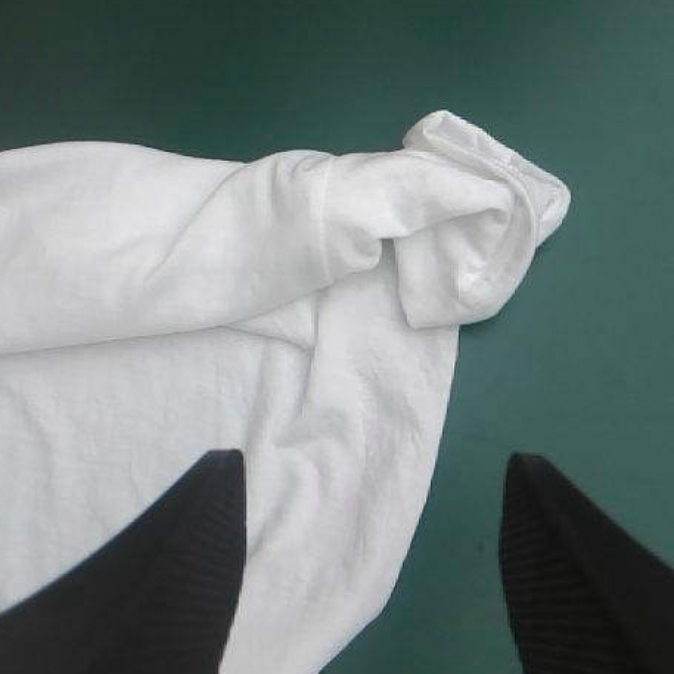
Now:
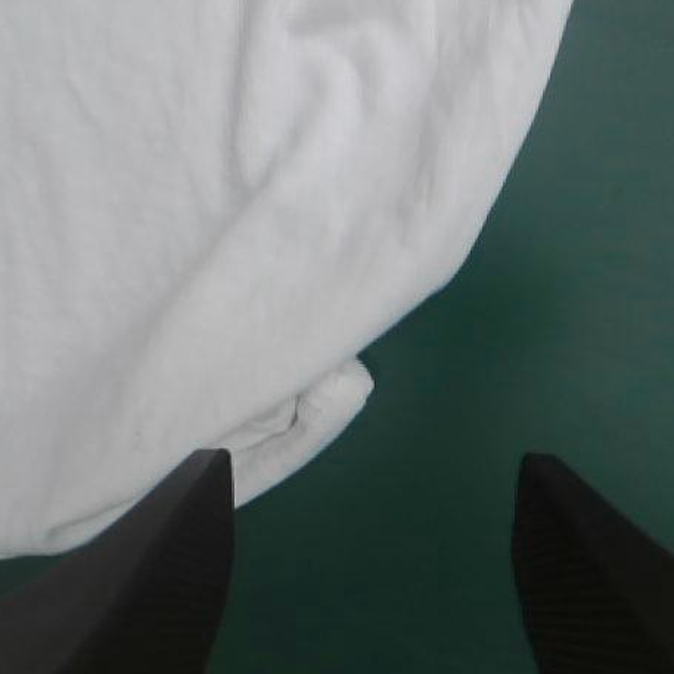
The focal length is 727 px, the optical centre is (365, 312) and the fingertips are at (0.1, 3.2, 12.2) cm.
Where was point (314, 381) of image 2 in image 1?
out of view
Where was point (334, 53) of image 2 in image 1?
[303, 459]
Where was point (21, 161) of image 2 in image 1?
[93, 533]
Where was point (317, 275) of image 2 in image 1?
[292, 613]
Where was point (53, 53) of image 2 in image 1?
[123, 462]
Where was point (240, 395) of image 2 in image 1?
out of view
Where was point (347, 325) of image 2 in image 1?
[312, 650]
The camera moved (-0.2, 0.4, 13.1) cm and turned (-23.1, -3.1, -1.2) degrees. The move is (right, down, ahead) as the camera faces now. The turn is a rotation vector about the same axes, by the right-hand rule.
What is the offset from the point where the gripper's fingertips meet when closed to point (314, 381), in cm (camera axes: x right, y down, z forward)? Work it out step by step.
In image 1: out of view, so can't triangulate
Estimated depth ≈ 22.8 cm
Right of the camera = (x - centre x) × depth / focal length = (314 - 365) × 22.8 / 727 = -1.6 cm
Down from the camera = (y - centre y) × depth / focal length = (381 - 312) × 22.8 / 727 = 2.2 cm
Offset = (right, down, depth) - fingertips = (-1.6, 2.2, 22.8) - (0.1, 3.2, 12.2) = (-1.7, -1.0, 10.6) cm
Between the fingers? no
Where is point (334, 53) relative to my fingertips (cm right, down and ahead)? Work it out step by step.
In image 1: (303, 459)
Lens distortion: small
Corrected for the turn = (303, 459) rotated by (23.1, 3.1, 1.2) degrees = (343, 161)
Parallax in y = 161 - 53 = 108 px
Pixels from centre = 161 - 312 = -151 px
Depth = (focal length × move down - pixels from centre × move ahead) / parallax = (727 × 0.4 - (-151) × 13.1) / 108 = (290.8 - (-1978.1)) / 108 = 2268.9 / 108 = 21.0 cm
Right of the camera = (x - centre x) × depth / focal length = (334 - 365) × 21.0 / 727 = -0.9 cm
Down from the camera = (y - centre y) × depth / focal length = (53 - 312) × 21.0 / 727 = -7.5 cm
Offset = (right, down, depth) - fingertips = (-0.9, -7.5, 21.0) - (0.1, 3.2, 12.2) = (-1.0, -10.7, 8.8) cm
Between the fingers? no
